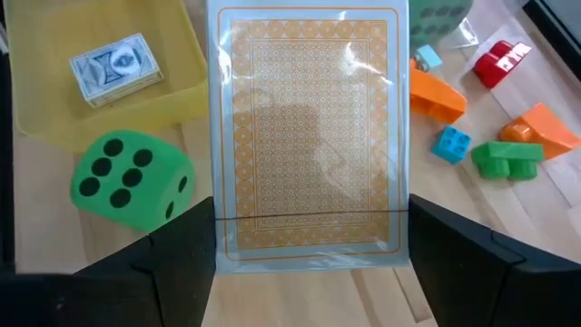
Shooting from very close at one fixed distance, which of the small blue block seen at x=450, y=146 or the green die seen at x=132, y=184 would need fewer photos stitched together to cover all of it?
The small blue block.
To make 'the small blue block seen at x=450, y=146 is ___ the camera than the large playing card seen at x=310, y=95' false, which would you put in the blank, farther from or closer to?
Closer to.
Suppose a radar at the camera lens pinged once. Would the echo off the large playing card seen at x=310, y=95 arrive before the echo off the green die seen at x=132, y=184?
Yes.
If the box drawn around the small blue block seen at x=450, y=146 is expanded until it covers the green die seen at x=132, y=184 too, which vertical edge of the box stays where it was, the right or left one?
Right.
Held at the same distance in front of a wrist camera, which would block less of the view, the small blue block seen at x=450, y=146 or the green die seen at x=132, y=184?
The small blue block.
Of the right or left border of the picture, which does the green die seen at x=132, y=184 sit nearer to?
Left.
